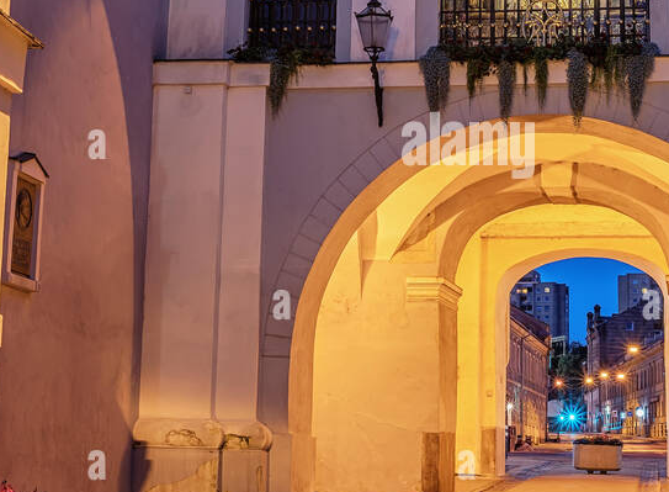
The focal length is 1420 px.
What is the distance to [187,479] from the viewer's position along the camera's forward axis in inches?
672

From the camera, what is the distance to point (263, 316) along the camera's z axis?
17.5 meters

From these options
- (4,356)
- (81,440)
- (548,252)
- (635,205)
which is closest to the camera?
(4,356)

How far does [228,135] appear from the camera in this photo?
17810mm

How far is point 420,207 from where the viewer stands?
2192 cm

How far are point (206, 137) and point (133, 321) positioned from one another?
2.44 m

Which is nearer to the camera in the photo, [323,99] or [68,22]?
[68,22]

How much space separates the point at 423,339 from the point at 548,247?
8367 millimetres

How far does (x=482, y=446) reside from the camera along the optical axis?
28.8m

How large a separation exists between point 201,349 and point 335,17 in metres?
4.51

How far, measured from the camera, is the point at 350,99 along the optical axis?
694 inches

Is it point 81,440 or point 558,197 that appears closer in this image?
point 81,440

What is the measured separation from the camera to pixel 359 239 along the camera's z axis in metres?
22.3

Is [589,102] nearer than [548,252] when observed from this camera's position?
Yes

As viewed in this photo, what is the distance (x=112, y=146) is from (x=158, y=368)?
2.84m

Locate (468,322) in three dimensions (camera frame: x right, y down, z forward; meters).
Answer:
(2.71, 1.54, 28.51)

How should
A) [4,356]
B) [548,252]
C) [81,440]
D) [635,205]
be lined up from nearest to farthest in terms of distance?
[4,356] < [81,440] < [635,205] < [548,252]

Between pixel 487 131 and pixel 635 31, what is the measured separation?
221 cm

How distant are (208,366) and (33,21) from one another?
206 inches

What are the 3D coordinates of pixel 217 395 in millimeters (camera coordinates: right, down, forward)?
(-1396, 1794, 17365)

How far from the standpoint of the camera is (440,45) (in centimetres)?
1748

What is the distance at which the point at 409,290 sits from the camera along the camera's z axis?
22.3 m

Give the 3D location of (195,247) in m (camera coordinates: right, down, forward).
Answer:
(-1.70, 0.01, 17.69)
